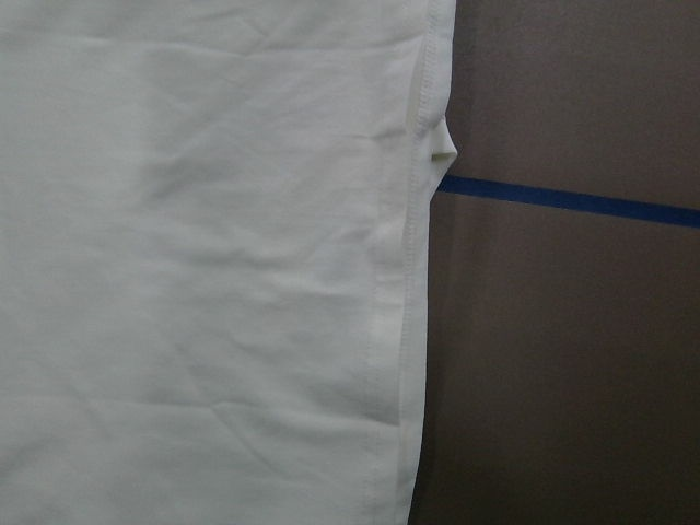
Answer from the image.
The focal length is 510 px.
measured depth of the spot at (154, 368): 304mm.
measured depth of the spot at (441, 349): 297mm.
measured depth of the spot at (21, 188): 306mm.
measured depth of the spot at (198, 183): 298mm.
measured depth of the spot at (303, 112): 291mm.
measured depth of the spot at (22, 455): 305mm.
